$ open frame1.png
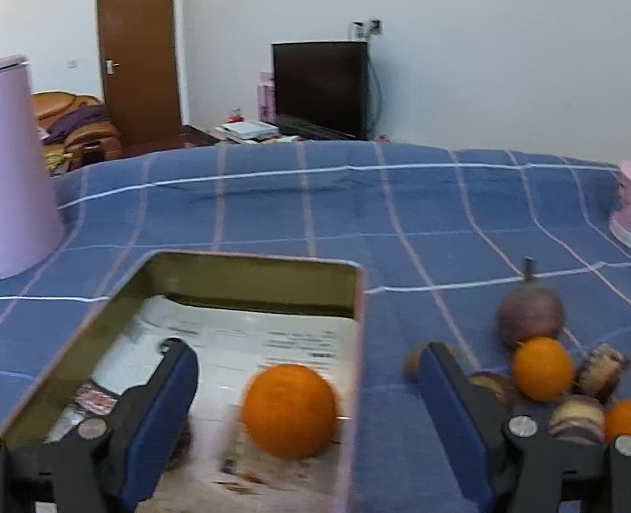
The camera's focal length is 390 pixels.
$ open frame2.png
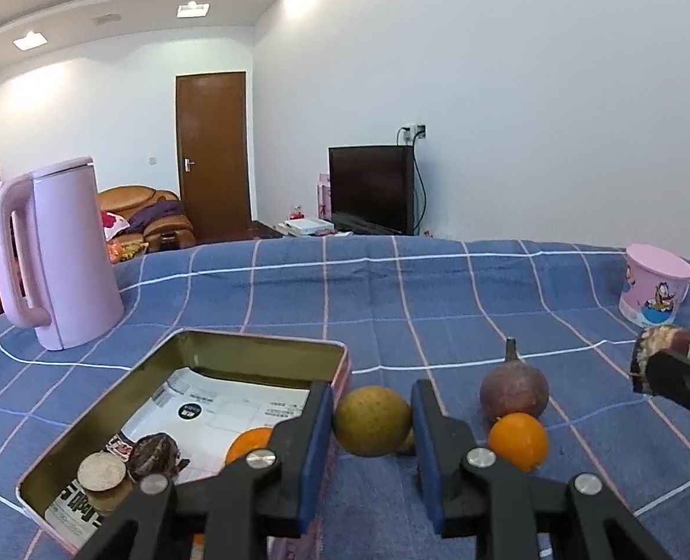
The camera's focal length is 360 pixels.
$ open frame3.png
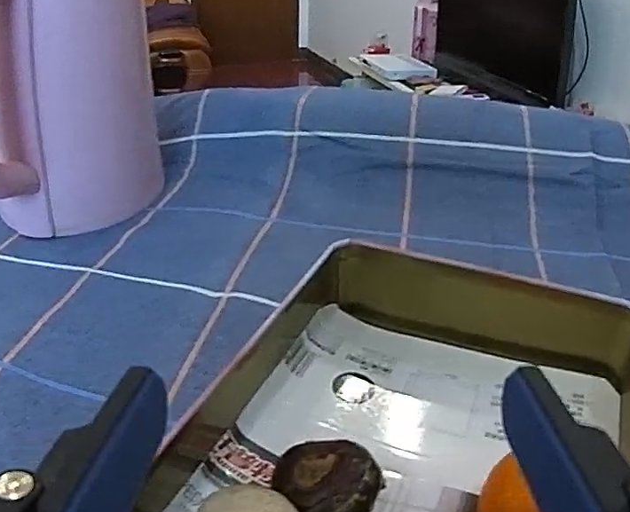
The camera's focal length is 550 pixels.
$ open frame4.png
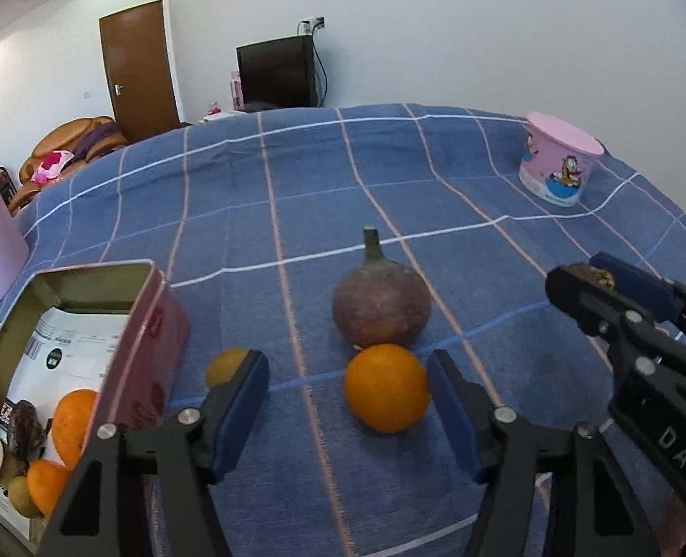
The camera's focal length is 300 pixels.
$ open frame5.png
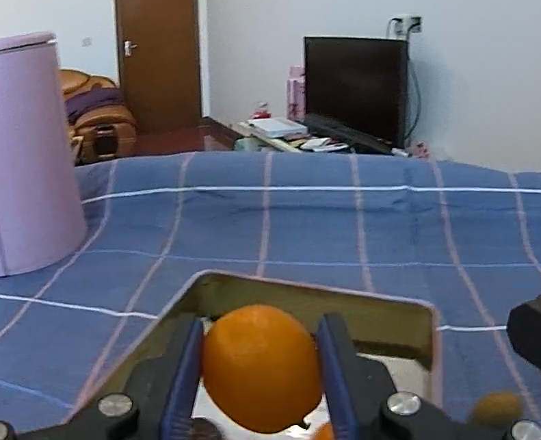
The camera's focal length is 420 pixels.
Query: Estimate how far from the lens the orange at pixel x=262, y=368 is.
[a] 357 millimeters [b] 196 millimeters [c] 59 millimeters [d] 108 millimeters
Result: [d]
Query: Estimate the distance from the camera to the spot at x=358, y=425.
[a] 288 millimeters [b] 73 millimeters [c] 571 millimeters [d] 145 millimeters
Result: [b]
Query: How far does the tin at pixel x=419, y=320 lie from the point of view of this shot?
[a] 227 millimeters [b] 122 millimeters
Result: [a]
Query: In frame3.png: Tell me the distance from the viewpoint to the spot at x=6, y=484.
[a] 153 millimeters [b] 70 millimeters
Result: [b]
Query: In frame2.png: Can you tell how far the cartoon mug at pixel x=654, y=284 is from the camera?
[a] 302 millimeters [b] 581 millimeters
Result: [a]
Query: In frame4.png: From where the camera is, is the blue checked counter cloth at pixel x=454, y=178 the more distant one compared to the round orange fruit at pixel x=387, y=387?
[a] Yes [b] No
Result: [a]
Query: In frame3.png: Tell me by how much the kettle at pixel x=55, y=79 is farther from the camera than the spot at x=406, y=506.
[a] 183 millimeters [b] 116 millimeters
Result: [b]
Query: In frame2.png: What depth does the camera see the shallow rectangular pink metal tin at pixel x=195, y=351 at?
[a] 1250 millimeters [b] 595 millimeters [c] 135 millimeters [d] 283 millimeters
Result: [d]
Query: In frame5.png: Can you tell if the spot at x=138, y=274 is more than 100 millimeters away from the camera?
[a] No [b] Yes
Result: [b]
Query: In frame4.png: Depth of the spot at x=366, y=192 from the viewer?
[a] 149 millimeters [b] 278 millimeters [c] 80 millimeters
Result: [b]
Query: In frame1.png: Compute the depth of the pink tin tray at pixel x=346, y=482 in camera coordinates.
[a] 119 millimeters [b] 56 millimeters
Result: [a]
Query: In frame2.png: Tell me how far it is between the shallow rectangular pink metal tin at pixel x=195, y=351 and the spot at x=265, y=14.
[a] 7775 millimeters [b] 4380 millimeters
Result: [b]
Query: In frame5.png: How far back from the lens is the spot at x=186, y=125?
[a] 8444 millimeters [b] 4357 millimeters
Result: [b]
